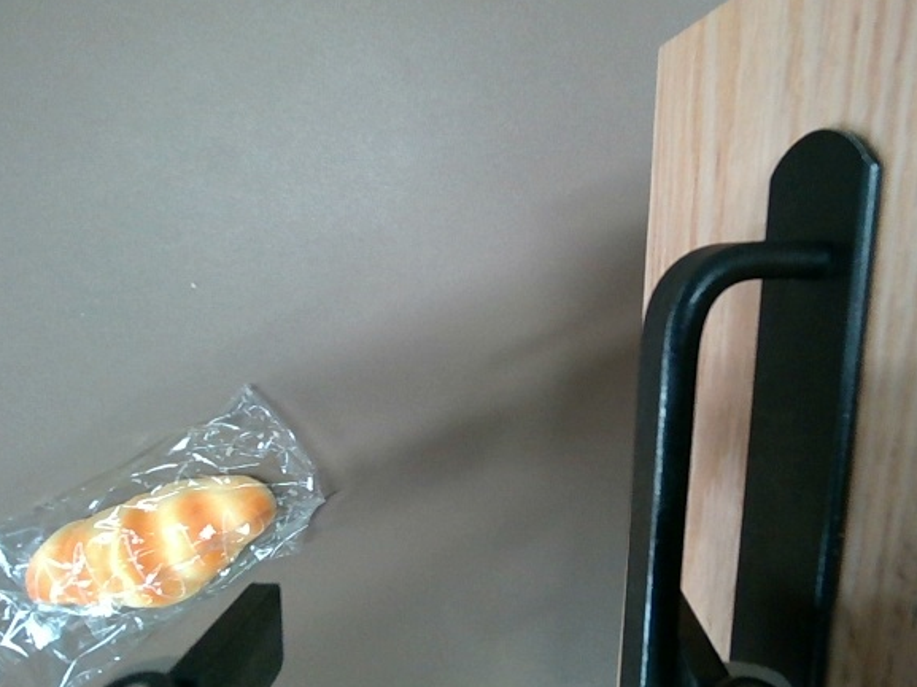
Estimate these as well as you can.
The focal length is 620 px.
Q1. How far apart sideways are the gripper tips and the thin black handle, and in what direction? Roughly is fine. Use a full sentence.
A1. Taken left-right from the claw, the thin black handle is located 4 centimeters to the right.

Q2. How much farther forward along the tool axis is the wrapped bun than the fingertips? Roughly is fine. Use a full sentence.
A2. In the gripper's forward direction, the gap from the tips to the wrapped bun measures 15 centimeters.

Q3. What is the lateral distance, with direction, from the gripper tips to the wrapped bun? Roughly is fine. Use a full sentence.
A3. Measured sideways from the fingers, the position of the wrapped bun is 17 centimeters to the left.

